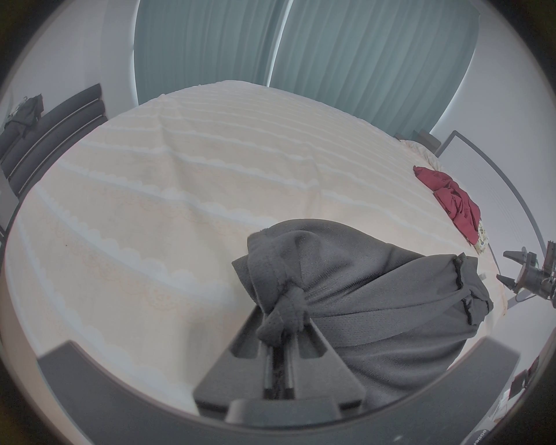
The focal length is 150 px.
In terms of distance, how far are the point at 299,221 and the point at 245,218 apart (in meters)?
0.052

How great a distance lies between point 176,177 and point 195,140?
0.100 meters

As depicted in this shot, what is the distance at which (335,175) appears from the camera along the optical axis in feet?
0.793

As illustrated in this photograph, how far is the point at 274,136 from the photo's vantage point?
279mm

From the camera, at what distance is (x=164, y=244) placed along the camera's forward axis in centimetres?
10.9

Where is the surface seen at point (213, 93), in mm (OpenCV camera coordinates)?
(-258, -515, 457)

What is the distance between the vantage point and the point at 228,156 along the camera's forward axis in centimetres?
20.1

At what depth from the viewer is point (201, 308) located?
3.54 inches

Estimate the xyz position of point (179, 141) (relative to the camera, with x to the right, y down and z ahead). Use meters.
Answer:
(-0.161, -0.132, 0.200)

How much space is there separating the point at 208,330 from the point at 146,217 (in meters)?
0.116

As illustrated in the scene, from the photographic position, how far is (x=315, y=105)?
27.99 inches

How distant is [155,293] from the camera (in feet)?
0.279

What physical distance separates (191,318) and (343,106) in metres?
1.686

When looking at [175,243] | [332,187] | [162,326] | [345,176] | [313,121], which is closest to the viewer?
[162,326]

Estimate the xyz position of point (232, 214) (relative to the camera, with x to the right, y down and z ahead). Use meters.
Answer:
(-0.044, -0.007, 0.144)

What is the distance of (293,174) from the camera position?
0.209 m

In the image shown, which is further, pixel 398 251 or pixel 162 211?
pixel 398 251

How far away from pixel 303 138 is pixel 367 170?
0.536 ft

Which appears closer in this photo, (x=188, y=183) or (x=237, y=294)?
(x=237, y=294)

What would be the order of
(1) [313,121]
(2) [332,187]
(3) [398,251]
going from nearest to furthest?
(3) [398,251] < (2) [332,187] < (1) [313,121]

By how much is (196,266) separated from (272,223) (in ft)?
0.261

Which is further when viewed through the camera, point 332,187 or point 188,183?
point 332,187

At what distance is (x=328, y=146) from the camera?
32.3 centimetres
